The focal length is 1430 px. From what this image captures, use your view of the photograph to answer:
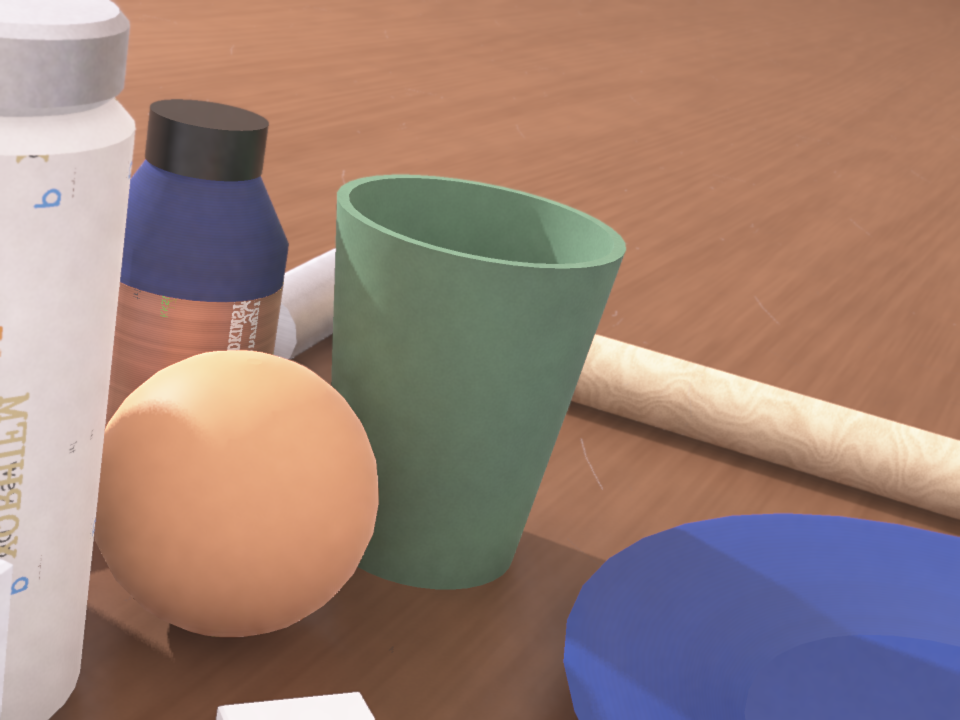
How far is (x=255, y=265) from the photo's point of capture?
0.36 meters

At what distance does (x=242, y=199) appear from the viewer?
1.184ft

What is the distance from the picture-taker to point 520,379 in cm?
34.4

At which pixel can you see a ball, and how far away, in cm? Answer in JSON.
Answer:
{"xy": [235, 493], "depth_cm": 29.6}

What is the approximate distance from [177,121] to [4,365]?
125 millimetres

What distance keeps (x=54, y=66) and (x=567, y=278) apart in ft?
0.46

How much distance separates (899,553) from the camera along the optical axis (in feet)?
1.34

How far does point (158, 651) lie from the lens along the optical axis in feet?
1.05

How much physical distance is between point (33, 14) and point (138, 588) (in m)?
0.13

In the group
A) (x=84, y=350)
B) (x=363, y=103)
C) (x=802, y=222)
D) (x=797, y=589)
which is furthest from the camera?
(x=363, y=103)

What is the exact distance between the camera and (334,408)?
0.32m

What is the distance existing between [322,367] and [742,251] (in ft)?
1.07

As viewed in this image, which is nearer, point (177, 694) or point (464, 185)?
point (177, 694)

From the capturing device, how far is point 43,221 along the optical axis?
0.24 meters

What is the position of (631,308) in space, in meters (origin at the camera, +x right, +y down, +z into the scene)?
(0.066, -0.022, 0.623)

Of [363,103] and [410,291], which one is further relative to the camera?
[363,103]

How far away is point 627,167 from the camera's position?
0.89 metres

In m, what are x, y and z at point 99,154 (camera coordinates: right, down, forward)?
(-0.064, -0.035, 0.242)
